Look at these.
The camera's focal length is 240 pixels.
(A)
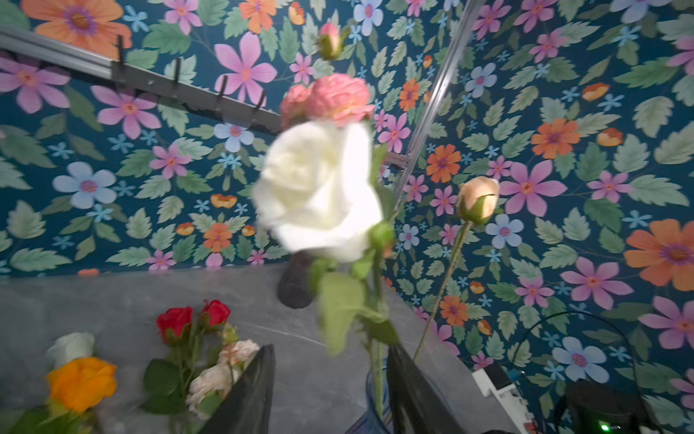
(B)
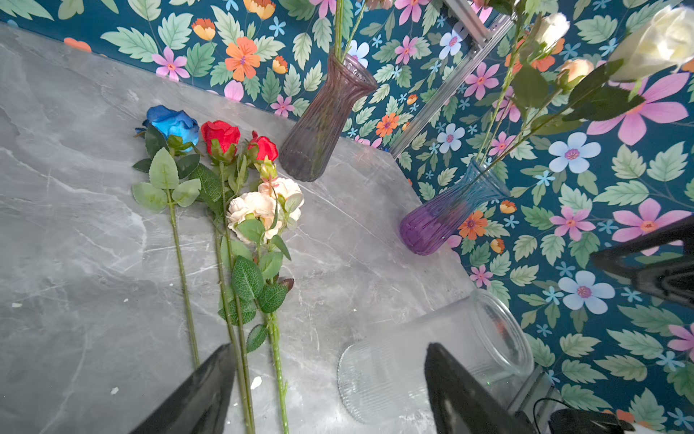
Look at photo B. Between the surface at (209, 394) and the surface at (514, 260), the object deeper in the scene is the surface at (514, 260).
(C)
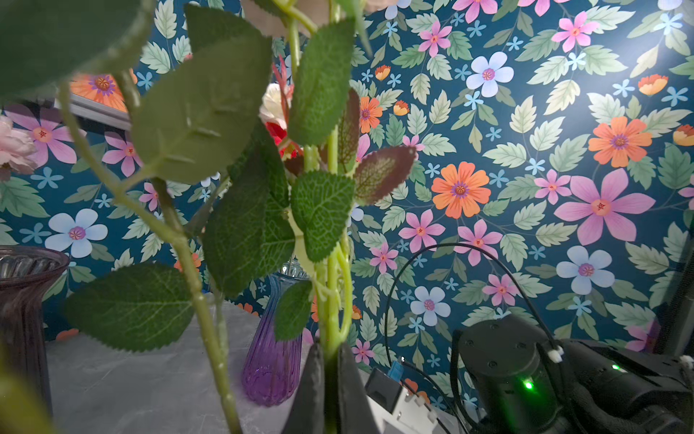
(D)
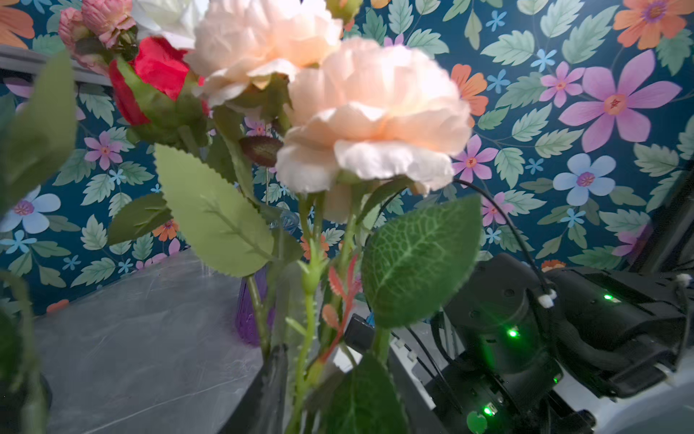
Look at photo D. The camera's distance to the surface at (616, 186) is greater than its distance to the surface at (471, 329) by 25.9 centimeters.
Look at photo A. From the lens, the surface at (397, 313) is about 75.4 centimeters away.
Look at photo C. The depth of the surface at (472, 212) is 55.0 centimeters.
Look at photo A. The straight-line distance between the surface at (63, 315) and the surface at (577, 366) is 104.3 centimeters.
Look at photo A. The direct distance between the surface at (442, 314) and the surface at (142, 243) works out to 86.5 centimeters.
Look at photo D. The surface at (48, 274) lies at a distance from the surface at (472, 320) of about 69.5 centimeters.
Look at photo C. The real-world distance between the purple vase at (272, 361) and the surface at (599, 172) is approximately 69.9 centimeters.
